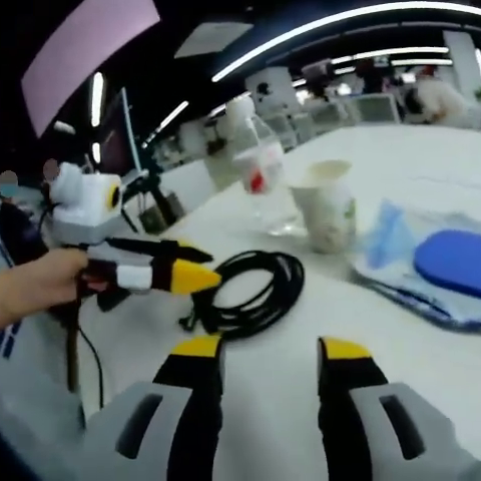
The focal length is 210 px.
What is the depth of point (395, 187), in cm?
28.0
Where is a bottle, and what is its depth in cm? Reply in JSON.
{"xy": [256, 149], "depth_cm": 21.4}
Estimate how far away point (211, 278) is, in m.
0.191
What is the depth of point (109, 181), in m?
0.156
